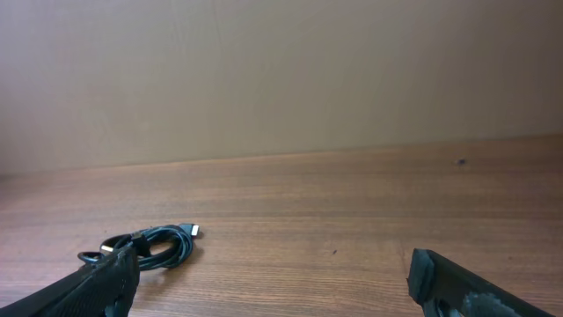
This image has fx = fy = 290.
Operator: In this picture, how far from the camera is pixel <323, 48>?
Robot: About 54.7 centimetres.
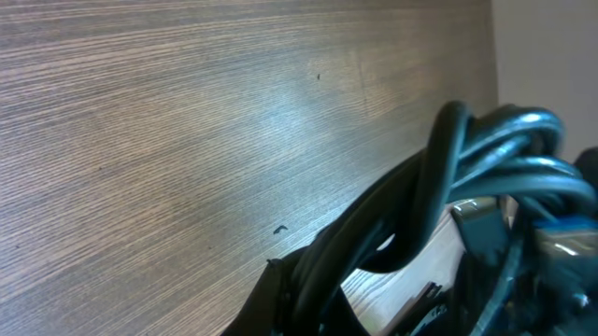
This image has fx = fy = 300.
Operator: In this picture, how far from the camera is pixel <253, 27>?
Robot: About 30.4 centimetres.
